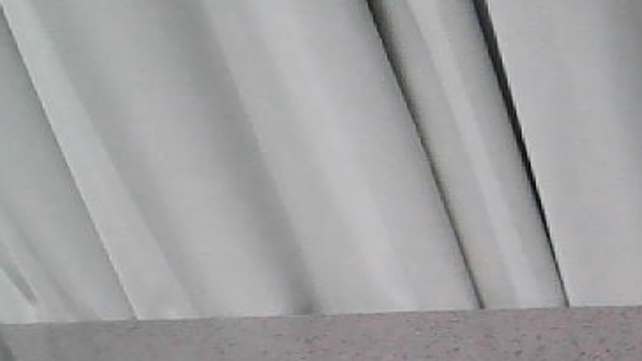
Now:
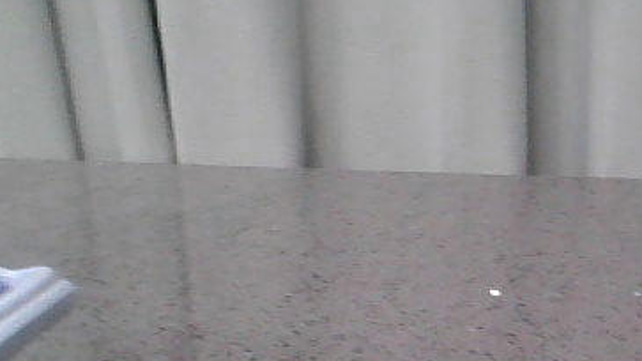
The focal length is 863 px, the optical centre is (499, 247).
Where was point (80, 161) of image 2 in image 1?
[483, 312]
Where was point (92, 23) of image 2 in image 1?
[479, 187]
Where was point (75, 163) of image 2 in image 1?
[479, 316]
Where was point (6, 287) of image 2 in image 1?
out of view
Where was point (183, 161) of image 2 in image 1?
[576, 304]
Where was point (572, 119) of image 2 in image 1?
out of view
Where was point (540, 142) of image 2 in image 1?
out of view
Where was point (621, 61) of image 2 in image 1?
out of view
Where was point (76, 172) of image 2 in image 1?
[484, 330]
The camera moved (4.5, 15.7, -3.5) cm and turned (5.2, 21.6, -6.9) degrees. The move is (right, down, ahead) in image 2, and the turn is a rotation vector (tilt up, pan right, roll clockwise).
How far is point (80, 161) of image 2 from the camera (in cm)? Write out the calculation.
Same point in image 1: (483, 312)
Lens distortion: small
With the camera's turn undone = (483, 312) rotated by (-5.2, -21.6, 6.9) degrees = (123, 378)
Parallax in y = 378 - 161 = 217 px
Pixels from centre = 378 - 247 = 131 px
Depth = (focal length · move down - pixels from centre · move ahead) / parallax = (863 · 15.7 - 131 · (-3.5)) / 217 = (13549.1 - (-458.5)) / 217 = 14007.6 / 217 = 64.6 cm
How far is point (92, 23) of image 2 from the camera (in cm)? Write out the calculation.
Same point in image 1: (479, 187)
Lens distortion: small
With the camera's turn undone = (479, 187) rotated by (-5.2, -21.6, 6.9) degrees = (138, 241)
Parallax in y = 241 - 23 = 218 px
Pixels from centre = 241 - 247 = -6 px
Depth = (focal length · move down - pixels from centre · move ahead) / parallax = (863 · 15.7 - (-6) · (-3.5)) / 218 = (13549.1 - 21) / 218 = 13528.1 / 218 = 62.1 cm
